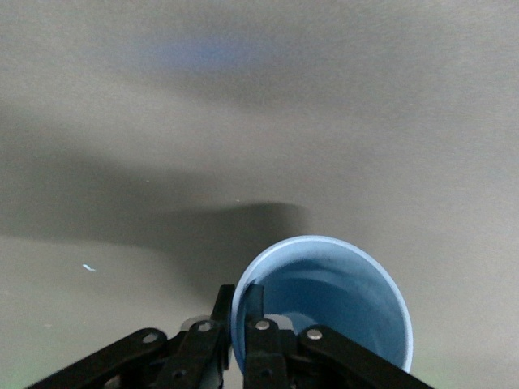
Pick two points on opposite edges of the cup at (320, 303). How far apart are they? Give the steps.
Real size ≈ 8.4 cm
Endpoints: (232, 302), (405, 304)
Size in pixels = √((405 - 232)² + (304 - 302)²) = 173 px
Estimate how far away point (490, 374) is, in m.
0.349
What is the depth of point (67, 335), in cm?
23.9
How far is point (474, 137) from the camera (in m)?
0.167
